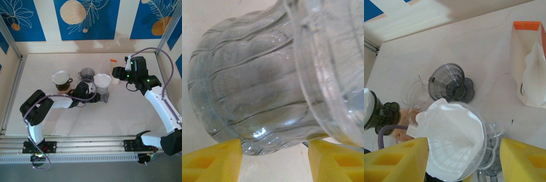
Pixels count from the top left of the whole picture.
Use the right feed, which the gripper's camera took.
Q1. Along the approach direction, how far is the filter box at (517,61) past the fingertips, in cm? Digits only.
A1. 21.1

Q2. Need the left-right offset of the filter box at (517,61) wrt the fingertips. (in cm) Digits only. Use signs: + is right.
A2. 10.1

